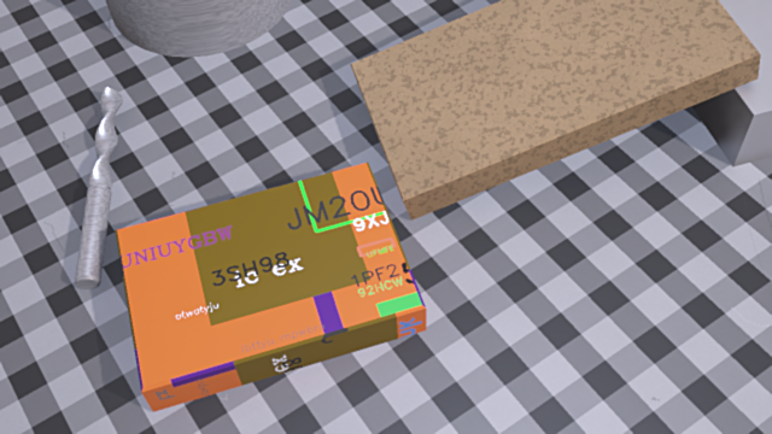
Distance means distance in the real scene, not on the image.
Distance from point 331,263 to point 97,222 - 75 mm
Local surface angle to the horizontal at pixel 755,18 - 0 degrees
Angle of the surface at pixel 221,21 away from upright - 0 degrees
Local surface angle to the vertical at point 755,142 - 0 degrees
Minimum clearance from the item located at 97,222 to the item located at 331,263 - 6 mm
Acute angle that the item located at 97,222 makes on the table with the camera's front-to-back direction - 1 degree
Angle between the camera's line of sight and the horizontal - 53 degrees
